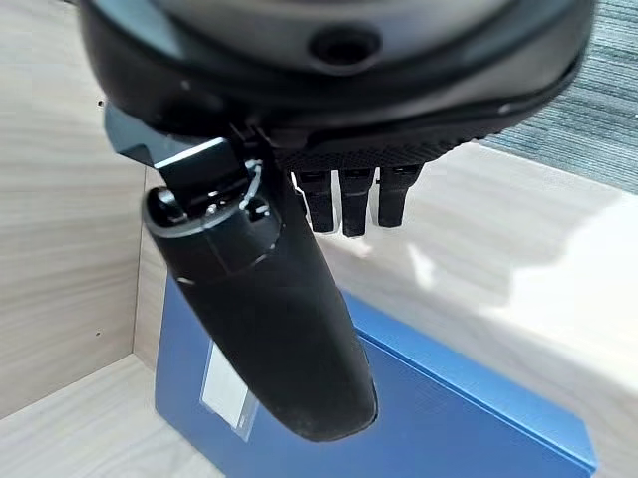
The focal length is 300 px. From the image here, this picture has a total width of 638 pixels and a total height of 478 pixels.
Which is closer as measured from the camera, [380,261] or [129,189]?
[380,261]

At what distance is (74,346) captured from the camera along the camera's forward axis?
328 millimetres

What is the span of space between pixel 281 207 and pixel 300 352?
32 mm

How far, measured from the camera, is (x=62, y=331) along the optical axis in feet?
1.014

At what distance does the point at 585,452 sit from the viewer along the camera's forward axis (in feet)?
0.489

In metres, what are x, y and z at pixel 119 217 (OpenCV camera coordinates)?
(-0.205, -0.033, 0.311)

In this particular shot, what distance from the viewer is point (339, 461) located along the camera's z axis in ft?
0.711

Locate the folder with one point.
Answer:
(458, 419)

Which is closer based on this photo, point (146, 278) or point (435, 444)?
point (435, 444)

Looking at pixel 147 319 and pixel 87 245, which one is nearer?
pixel 87 245

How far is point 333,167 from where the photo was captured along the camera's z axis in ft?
0.238

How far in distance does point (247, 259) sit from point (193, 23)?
0.117ft

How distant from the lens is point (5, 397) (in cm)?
28.7

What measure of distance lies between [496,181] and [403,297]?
0.090m

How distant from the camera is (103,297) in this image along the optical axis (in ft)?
1.095

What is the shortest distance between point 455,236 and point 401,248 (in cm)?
3.3

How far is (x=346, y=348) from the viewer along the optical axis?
0.074 metres

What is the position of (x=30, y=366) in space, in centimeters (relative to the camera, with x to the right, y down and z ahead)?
(-28.5, 11.7, 29.7)

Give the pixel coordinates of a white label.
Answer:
[228,389]
